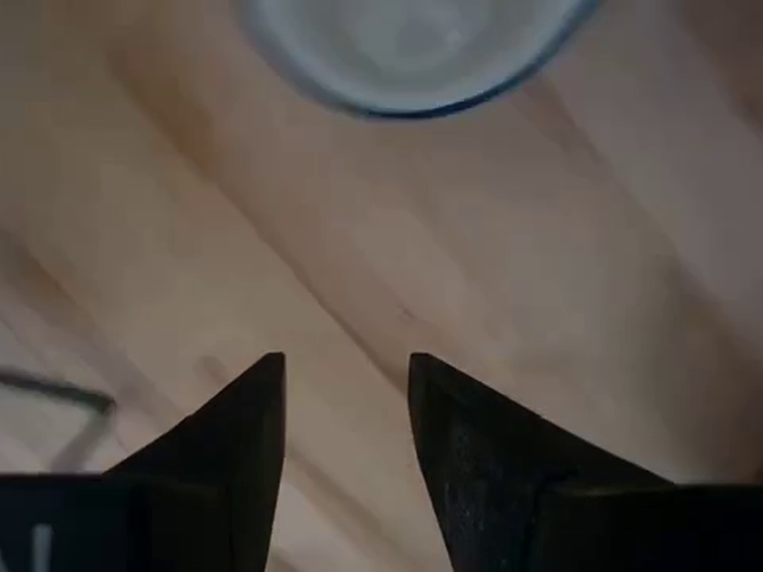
The gripper, to aim squarely at the white mug at (461,48), must move in the image up.
Depth-wise, along the approach, the white mug at (461,48) lies in front of the fingers by 3.6 centimetres.
Taken left-right from the claw, the white mug at (461,48) is located 2.6 centimetres to the right.
